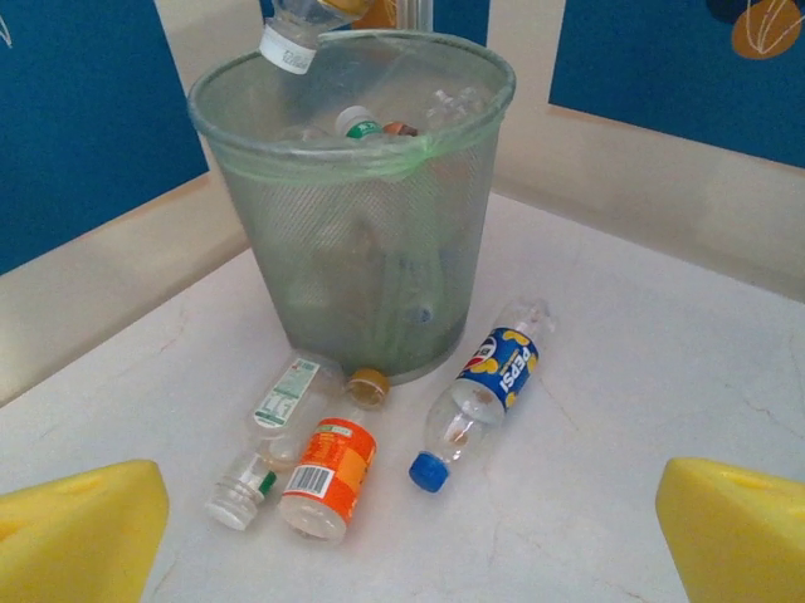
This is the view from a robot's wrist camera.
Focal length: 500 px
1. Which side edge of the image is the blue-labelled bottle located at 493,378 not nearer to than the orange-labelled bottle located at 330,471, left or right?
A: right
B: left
B: left
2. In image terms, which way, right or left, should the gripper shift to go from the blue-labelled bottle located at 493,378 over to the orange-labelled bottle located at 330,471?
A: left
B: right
A: left
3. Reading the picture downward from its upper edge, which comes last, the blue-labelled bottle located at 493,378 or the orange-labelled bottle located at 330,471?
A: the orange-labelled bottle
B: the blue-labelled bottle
A: the orange-labelled bottle
